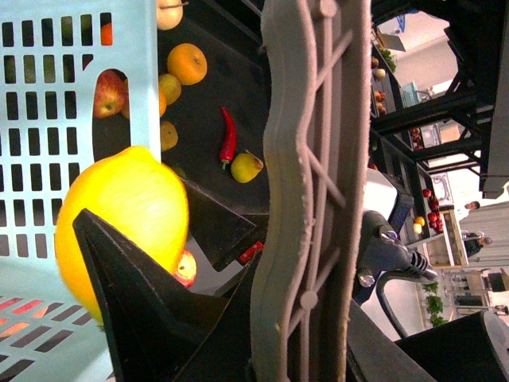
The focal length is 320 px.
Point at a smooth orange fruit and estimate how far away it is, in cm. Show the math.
Pixel: (186, 61)
Endpoints: (171, 50), (203, 77)
Apparent size = √((203 − 171)² + (77 − 50)²) = 42 px
Physical size ≈ 8.0 cm
Distance from the camera = focal length × physical size / apparent size = 320 × 8.0 / 42 = 61.0 cm
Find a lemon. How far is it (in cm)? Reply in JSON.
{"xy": [128, 189], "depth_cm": 12.8}
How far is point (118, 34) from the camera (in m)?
0.221
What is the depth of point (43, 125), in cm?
24.1
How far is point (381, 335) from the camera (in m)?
0.067
